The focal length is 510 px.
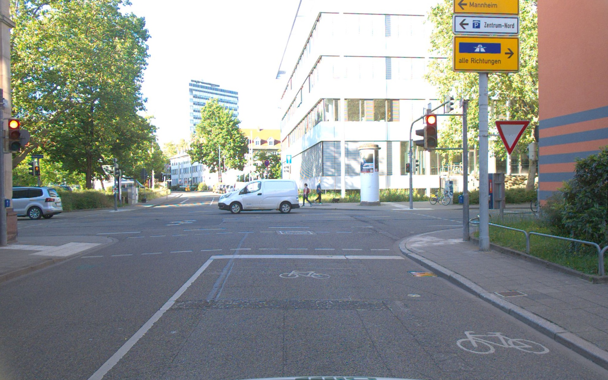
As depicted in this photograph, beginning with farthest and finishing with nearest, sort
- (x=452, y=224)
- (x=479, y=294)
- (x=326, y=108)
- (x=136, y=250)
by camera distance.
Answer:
(x=326, y=108) > (x=452, y=224) > (x=136, y=250) > (x=479, y=294)

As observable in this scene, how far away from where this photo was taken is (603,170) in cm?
864

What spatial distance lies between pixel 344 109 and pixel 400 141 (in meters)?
7.84

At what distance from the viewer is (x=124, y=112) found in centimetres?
3616

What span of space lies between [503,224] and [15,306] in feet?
35.7

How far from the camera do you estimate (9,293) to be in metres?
8.22

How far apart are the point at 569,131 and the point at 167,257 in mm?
12419

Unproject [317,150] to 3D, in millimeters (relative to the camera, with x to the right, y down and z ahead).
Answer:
(818, -3464, 50607)

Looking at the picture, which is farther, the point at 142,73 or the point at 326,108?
the point at 326,108

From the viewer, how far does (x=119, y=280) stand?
8906 mm

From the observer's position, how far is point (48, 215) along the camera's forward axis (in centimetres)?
2702

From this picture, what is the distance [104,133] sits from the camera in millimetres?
38201

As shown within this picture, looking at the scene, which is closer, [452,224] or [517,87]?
[452,224]

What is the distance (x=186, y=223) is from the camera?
2120 cm

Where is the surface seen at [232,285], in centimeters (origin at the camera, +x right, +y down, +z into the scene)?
(-119, 146, 797)

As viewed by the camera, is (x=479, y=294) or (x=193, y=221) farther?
(x=193, y=221)

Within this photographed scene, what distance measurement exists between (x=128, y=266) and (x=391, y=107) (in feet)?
132

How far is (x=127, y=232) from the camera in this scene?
18029mm

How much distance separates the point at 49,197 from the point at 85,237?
1211 cm

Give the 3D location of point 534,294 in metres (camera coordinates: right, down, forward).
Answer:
(3.15, 1.44, 7.15)

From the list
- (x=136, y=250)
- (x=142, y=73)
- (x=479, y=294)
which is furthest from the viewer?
(x=142, y=73)

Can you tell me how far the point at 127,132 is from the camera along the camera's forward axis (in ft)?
142

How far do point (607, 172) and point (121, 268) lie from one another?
9127 millimetres
